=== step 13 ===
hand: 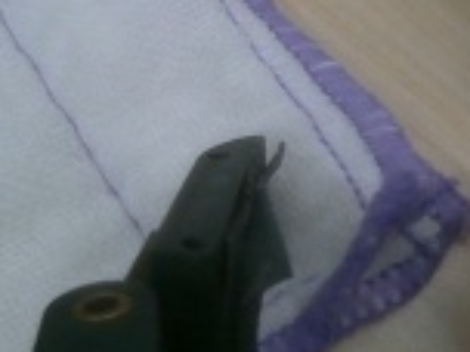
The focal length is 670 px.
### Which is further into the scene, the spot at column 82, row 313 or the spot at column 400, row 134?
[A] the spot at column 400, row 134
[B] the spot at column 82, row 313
A

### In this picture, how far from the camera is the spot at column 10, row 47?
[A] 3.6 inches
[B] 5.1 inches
B

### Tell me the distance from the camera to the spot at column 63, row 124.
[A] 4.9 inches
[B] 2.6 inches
A

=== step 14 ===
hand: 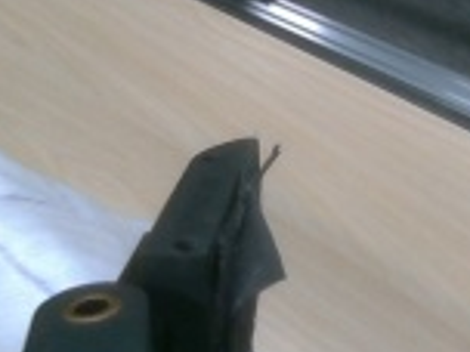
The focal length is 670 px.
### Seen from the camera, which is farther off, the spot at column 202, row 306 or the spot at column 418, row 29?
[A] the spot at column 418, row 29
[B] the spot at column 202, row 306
A

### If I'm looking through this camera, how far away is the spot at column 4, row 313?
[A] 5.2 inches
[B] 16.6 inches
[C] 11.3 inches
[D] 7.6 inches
A

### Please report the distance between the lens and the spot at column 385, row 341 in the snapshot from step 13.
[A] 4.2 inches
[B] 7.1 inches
A

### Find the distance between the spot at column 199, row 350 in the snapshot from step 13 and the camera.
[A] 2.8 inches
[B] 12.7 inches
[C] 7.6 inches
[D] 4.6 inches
A

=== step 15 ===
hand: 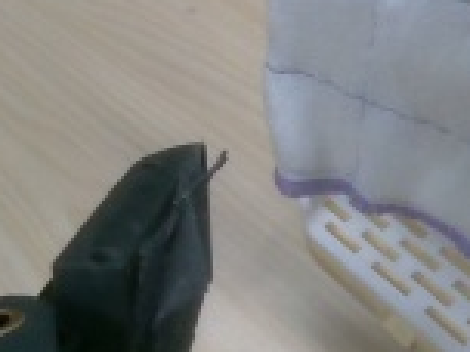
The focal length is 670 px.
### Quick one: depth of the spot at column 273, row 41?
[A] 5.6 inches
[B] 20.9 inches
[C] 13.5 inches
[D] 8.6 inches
D

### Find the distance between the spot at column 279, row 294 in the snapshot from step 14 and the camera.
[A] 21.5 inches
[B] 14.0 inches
B

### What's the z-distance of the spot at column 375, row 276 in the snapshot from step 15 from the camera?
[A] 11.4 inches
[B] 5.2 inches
A

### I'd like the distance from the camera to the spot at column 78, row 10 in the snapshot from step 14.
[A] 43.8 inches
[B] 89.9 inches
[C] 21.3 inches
C

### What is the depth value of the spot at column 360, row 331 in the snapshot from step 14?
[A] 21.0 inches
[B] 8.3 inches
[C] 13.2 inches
C

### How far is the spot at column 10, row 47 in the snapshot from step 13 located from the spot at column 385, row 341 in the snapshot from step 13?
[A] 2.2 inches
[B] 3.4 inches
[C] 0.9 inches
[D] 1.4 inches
B

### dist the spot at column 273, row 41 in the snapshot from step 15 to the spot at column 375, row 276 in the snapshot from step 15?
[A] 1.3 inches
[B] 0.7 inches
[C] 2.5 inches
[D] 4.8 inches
D

